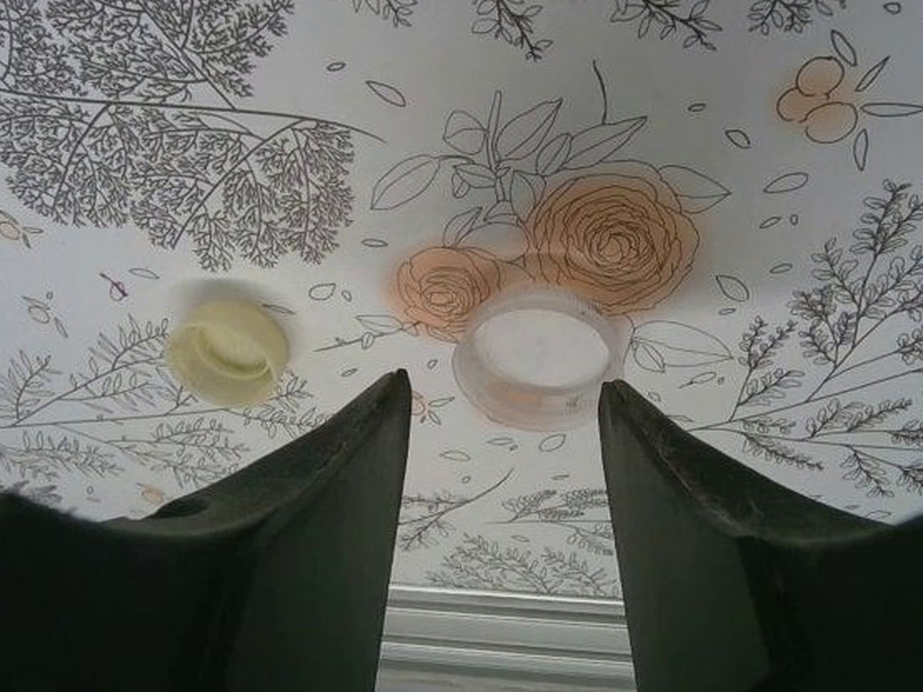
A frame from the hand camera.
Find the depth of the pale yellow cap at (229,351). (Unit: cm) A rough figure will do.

Close to 18cm.

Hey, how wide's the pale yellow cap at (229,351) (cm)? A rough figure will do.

Around 3cm, I'd say.

